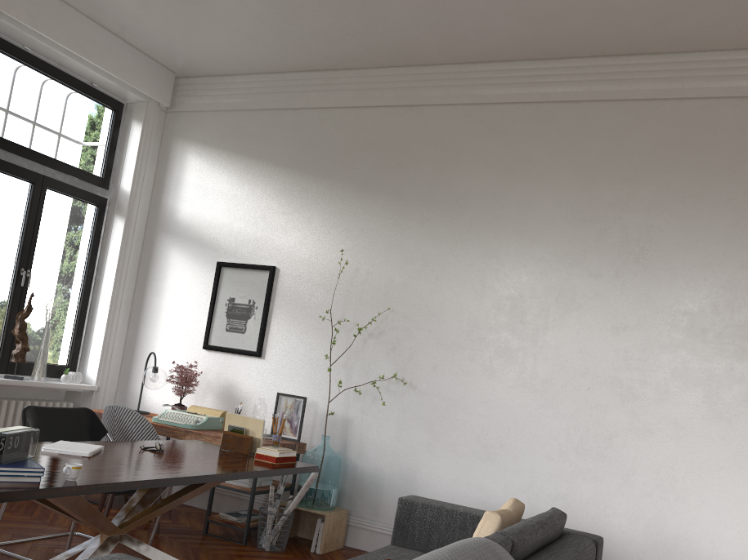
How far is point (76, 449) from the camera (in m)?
3.748
